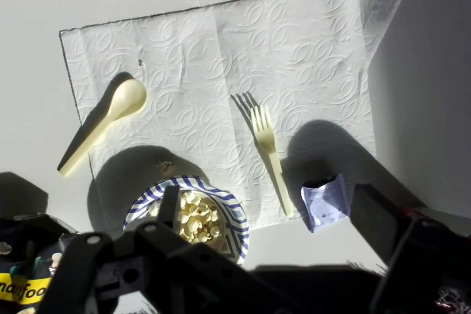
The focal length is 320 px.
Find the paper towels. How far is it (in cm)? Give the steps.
Pixel: (310, 69)
Edge pixels: (105, 139), (368, 91)
Span in the image = √((368 − 105)² + (139 − 91)²) = 267 px
True span ≈ 33.3 cm
Distance = focal length × true span / span in the image = 320 × 33.3 / 267 = 39.9 cm
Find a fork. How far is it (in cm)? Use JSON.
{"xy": [273, 158], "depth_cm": 39.9}
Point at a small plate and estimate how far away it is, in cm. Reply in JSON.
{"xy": [234, 213], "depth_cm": 37.5}
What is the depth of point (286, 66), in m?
0.392
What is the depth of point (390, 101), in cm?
41.0
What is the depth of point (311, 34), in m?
0.392
